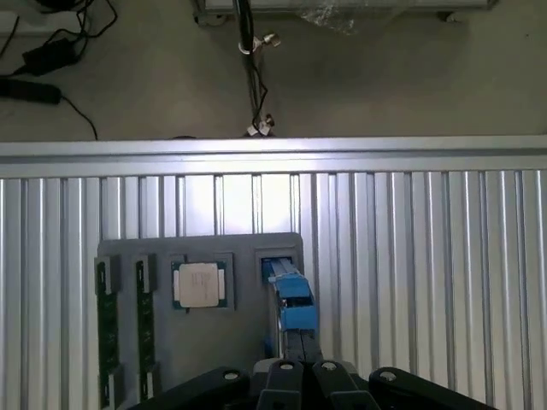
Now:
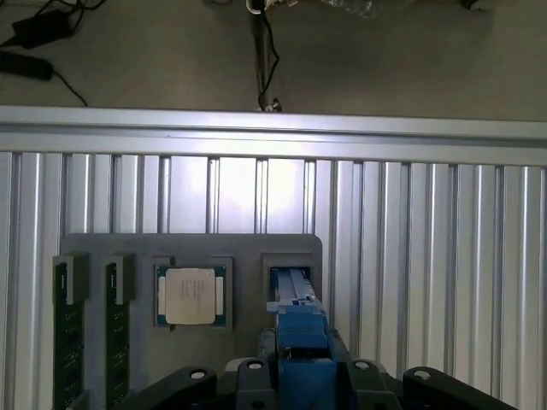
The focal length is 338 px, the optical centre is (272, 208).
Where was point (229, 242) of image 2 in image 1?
[233, 241]
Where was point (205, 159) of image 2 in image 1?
[211, 176]
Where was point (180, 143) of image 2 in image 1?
[191, 165]
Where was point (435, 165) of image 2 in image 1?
[394, 173]
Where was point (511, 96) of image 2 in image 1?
[489, 100]
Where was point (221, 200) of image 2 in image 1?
[226, 208]
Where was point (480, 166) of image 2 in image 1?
[430, 172]
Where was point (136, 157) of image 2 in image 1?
[157, 178]
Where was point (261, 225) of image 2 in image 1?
[258, 227]
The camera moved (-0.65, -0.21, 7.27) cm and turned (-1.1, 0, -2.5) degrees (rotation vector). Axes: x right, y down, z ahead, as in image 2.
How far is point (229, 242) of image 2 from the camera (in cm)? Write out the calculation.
Match in image 1: (233, 241)
Lens distortion: small
With the camera's turn undone = (233, 241) rotated by (1.1, 0, 2.5) degrees = (232, 233)
Parallax in y = 233 - 242 = -9 px, too small to triangulate
Depth by eye ≈ 26.6 cm
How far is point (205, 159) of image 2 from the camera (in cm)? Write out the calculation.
Match in image 1: (211, 176)
Lens distortion: small
With the camera's turn undone = (211, 176) rotated by (1.1, 0, 2.5) degrees = (212, 167)
Parallax in y = 167 - 159 = 8 px, too small to triangulate
Depth by eye ≈ 27.5 cm
